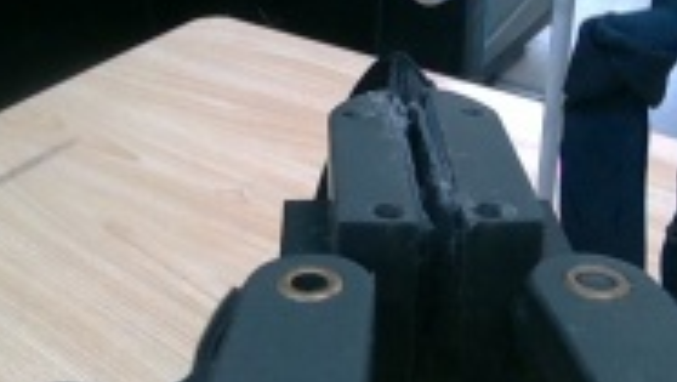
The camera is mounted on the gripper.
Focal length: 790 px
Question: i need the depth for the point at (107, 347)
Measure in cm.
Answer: Maybe 35.4 cm.

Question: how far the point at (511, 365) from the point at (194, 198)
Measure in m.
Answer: Roughly 0.375 m in a straight line.

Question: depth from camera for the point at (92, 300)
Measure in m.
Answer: Roughly 0.379 m.

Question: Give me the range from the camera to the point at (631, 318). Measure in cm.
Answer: Roughly 6.7 cm from the viewpoint.

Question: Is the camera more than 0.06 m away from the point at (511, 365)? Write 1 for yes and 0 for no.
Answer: 1

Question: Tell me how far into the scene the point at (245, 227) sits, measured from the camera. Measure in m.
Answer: That's 0.421 m.

